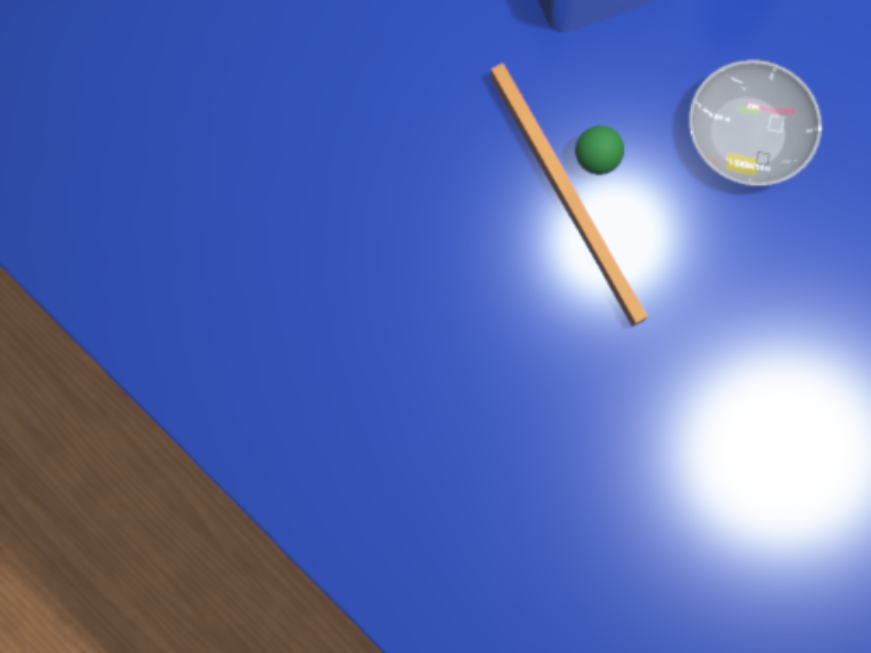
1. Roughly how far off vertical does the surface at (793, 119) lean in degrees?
approx. 48 degrees
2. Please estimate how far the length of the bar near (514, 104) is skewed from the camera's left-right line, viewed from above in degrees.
approx. 62 degrees
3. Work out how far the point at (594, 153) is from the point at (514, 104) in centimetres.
approx. 8.0 cm
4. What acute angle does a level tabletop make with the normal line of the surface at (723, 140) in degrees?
approx. 89 degrees
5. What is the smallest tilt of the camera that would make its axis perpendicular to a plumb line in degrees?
approx. 79 degrees
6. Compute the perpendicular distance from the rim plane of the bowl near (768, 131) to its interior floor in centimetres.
approx. 2.3 cm
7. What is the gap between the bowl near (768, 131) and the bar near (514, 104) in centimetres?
approx. 10.1 cm
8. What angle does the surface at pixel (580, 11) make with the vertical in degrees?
approx. 0 degrees
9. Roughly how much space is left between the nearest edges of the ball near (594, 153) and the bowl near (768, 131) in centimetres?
approx. 5.4 cm
